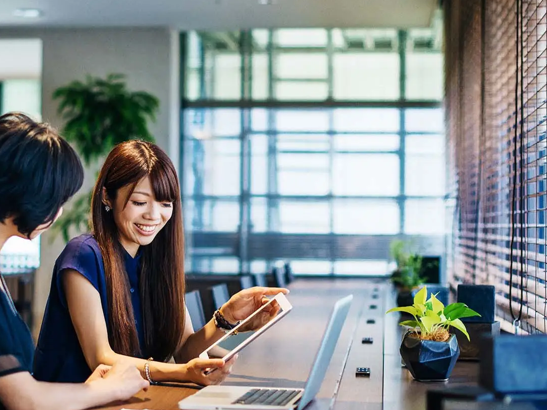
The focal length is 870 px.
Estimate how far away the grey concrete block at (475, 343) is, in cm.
254.9
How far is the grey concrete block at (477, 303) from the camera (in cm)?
262.7
